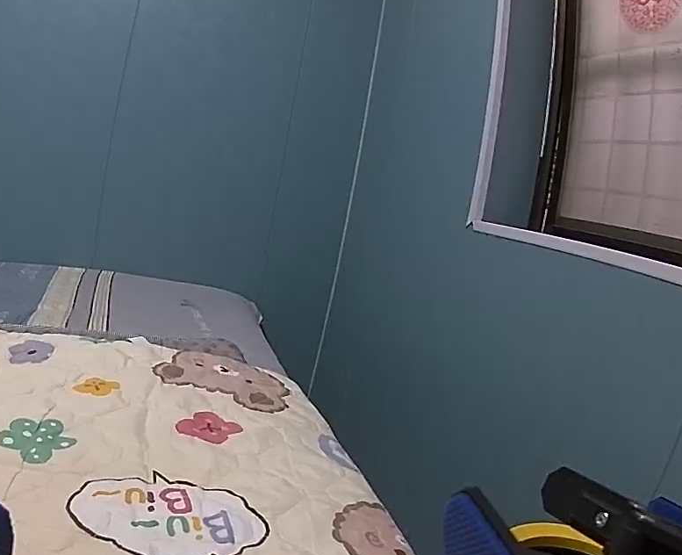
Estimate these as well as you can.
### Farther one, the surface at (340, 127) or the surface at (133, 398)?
surface at (340, 127)

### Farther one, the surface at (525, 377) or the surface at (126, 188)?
surface at (126, 188)

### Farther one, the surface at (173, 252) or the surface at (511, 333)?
surface at (173, 252)

